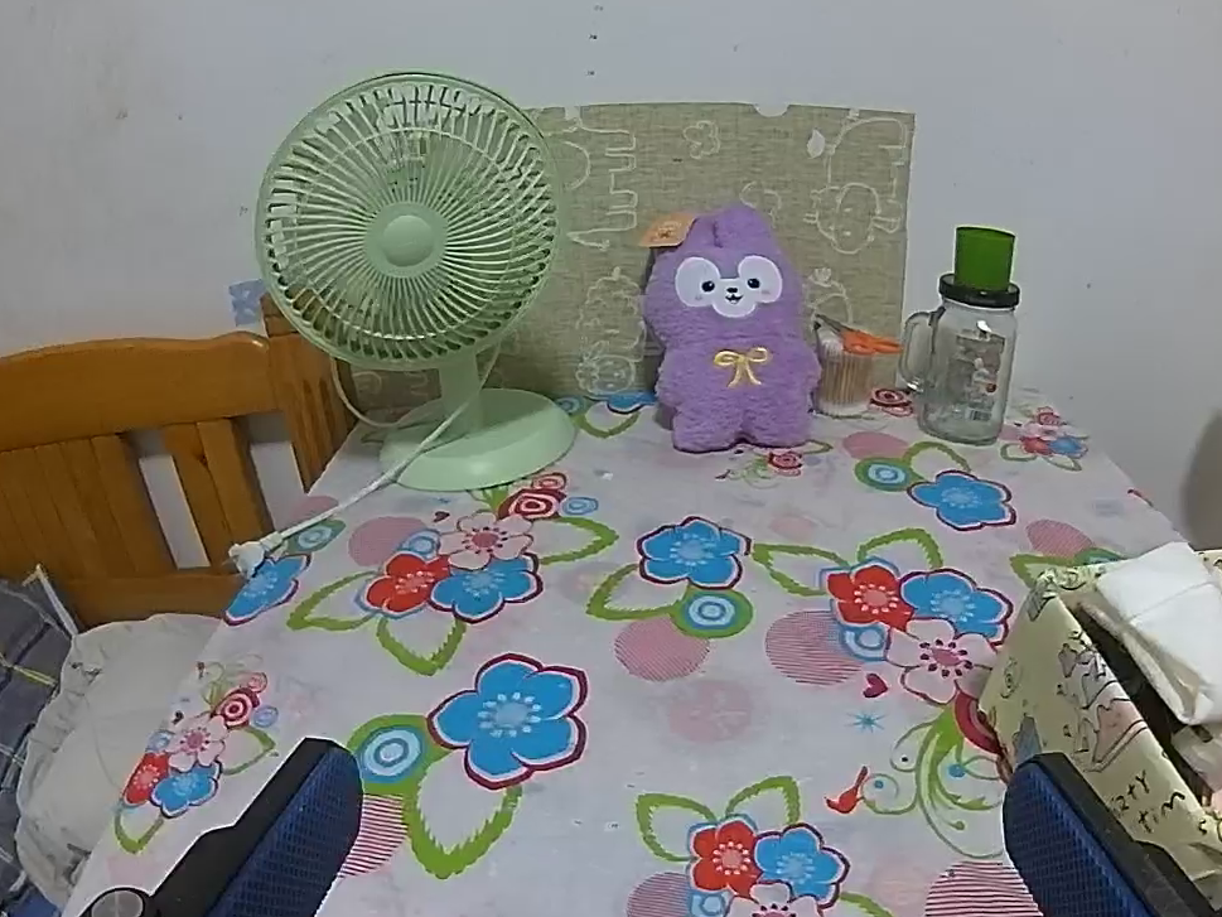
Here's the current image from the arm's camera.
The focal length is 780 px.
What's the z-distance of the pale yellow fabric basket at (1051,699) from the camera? Roughly 0.297 m from the viewpoint.
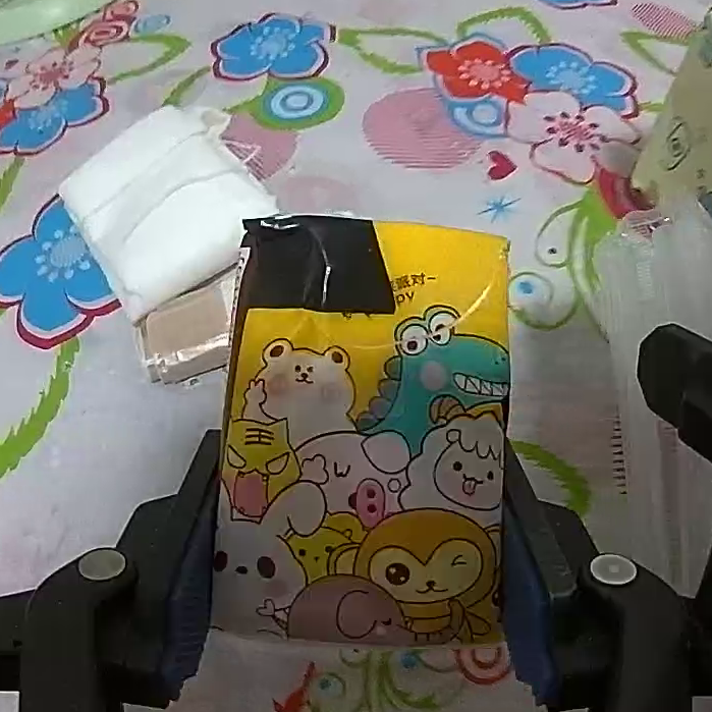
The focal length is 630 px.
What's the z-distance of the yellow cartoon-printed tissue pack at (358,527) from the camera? Roughly 0.093 m from the viewpoint.
